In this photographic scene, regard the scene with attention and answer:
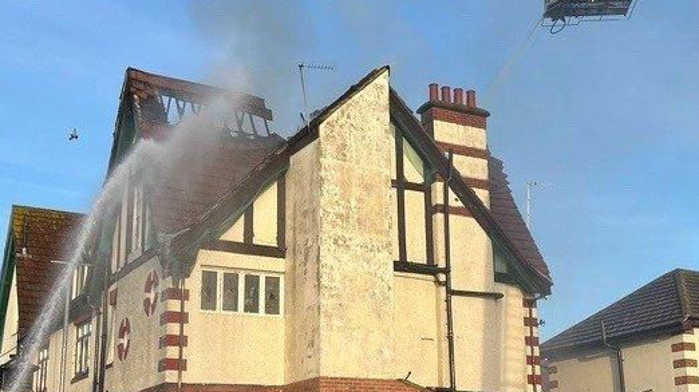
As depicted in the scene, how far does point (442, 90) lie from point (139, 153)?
877 centimetres

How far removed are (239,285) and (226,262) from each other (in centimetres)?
61

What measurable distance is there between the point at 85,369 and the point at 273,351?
8593mm

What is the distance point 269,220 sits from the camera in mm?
23557

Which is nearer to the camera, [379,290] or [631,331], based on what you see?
[379,290]

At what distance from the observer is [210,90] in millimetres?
28503

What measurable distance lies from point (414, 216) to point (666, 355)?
10.3 metres

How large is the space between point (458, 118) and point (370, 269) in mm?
7310

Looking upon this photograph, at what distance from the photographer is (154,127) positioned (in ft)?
87.5

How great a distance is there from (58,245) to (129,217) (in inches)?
476

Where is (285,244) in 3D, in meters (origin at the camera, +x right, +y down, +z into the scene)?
(-1.53, 1.17, 23.47)

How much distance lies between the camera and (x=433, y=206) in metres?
25.4

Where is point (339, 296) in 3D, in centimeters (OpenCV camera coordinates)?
(-22, 228, 2187)

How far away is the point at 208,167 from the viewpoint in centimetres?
2535

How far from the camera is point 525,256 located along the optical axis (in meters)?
27.5

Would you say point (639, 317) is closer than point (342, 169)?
No

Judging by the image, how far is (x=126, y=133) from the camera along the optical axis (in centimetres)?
2864

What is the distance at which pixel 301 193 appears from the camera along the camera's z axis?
2313 cm

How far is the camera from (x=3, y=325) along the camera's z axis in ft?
135

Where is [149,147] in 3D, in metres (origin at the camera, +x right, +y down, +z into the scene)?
(-5.32, -1.28, 26.13)
